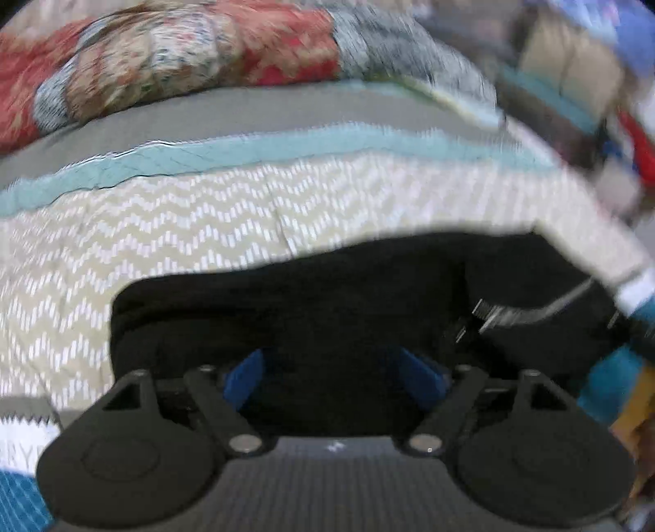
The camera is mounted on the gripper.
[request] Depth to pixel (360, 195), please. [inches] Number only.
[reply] 13.0
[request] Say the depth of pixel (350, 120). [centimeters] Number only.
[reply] 46.0
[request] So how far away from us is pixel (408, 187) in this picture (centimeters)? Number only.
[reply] 34.7
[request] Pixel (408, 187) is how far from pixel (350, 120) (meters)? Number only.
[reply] 0.204
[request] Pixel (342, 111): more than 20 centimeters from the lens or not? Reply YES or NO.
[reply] YES
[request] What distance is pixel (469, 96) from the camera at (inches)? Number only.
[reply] 25.6
